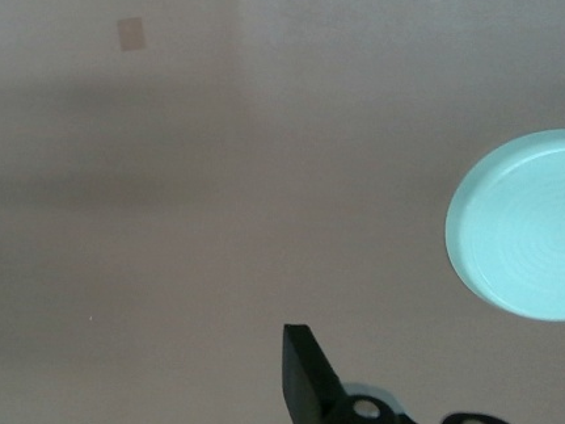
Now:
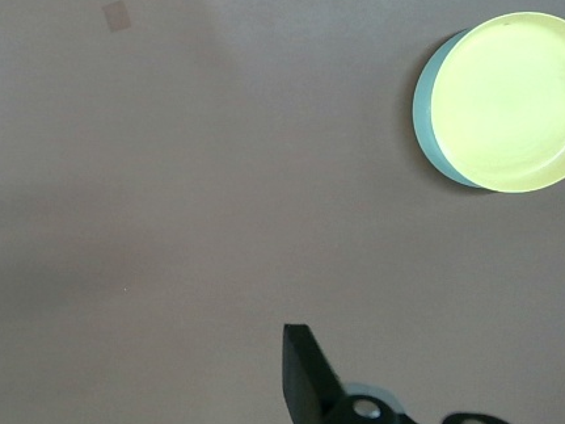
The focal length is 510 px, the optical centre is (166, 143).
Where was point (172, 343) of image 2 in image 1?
[129, 382]
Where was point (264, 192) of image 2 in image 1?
[257, 258]
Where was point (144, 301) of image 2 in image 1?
[109, 335]
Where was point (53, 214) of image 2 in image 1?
[30, 228]
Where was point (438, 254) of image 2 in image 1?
[438, 367]
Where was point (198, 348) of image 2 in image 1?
[155, 393]
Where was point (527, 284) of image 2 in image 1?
out of view
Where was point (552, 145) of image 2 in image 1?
out of view
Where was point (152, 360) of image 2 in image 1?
[106, 392]
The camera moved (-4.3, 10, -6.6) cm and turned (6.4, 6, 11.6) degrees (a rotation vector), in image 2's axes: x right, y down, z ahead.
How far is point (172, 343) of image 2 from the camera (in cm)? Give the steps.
Match in image 1: (129, 382)
Lens distortion: small
Without the rotation = (129, 382) rotated by (-6.4, -6, -11.6) degrees = (130, 466)
Disparity in y = 466 - 343 = 123 px
Pixels from centre = 466 - 143 = 323 px
Depth = (focal length * move down - pixels from centre * move ahead) / disparity = (510 * 10 - 323 * (-6.6)) / 123 = (5100 - (-2131.8)) / 123 = 7231.8 / 123 = 58.8 cm
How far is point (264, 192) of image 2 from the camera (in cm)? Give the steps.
Match in image 1: (257, 258)
Lens distortion: small
Without the rotation = (257, 258) rotated by (-6.4, -6, -11.6) degrees = (232, 301)
Disparity in y = 301 - 192 = 109 px
Pixels from centre = 301 - 143 = 158 px
Depth = (focal length * move down - pixels from centre * move ahead) / disparity = (510 * 10 - 158 * (-6.6)) / 109 = (5100 - (-1042.8)) / 109 = 6142.8 / 109 = 56.4 cm
